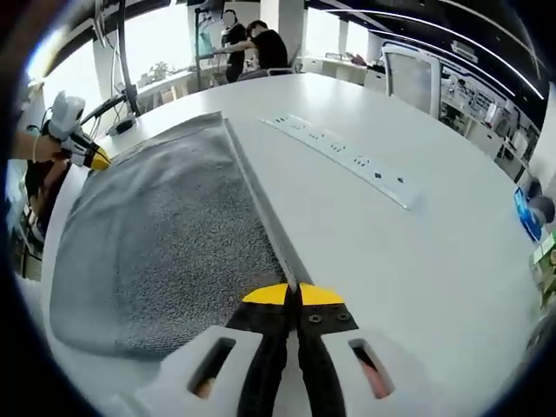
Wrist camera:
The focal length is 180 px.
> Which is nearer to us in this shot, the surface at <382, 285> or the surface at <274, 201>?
the surface at <382, 285>
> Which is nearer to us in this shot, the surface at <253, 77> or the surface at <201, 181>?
the surface at <201, 181>
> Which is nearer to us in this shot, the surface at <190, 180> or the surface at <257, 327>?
the surface at <257, 327>
